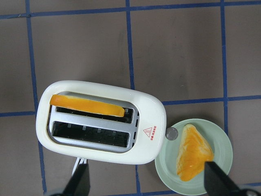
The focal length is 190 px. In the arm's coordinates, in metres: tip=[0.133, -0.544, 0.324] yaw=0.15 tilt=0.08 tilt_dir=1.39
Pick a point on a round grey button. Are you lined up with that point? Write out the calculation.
Round grey button: pixel (171, 133)
Going straight down, the gripper lands at: (136, 130)
Gap right in the picture ≈ 0.065 m
Gap up in the picture ≈ -0.011 m
Picture right, in the arm's axes = (cos(yaw), sin(yaw)) = (cos(0.15), sin(0.15)) = (0.989, 0.149)
Picture up, in the arm's axes = (-sin(yaw), cos(yaw)) = (-0.149, 0.989)
Move = gap right × picture right + gap up × picture up = 0.065 × (0.989, 0.149) + (-0.011) × (-0.149, 0.989) = (0.066, -0.001) m
New position = tip + move = (0.133, -0.544) + (0.066, -0.001) = (0.199, -0.545) m
Distance to move = √(0.066² + (-0.001)²) = 0.066 m
Lined up (within 0.02 m)? 0.066 ≥ 0.02, so no
